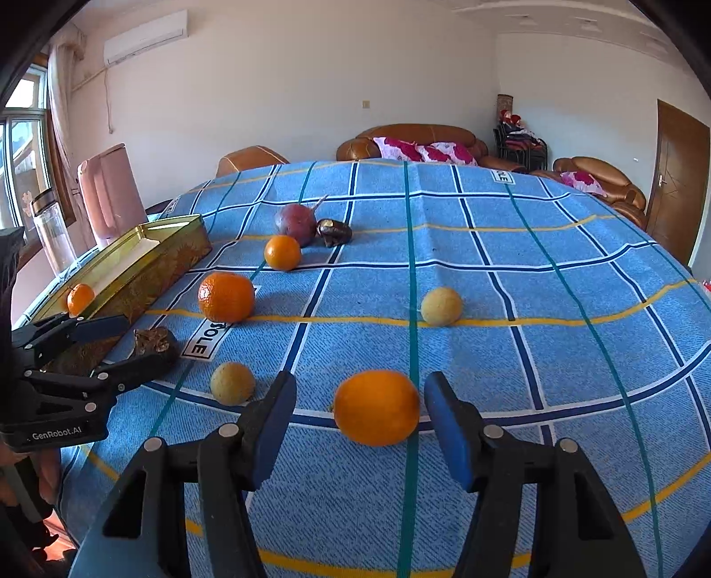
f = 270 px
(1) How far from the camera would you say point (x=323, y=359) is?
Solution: 6.7 inches.
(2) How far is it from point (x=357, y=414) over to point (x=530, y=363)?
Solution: 4.7 inches.
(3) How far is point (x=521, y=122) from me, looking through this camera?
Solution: 111.6 inches.
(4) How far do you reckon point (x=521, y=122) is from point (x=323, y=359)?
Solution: 179.7 inches.
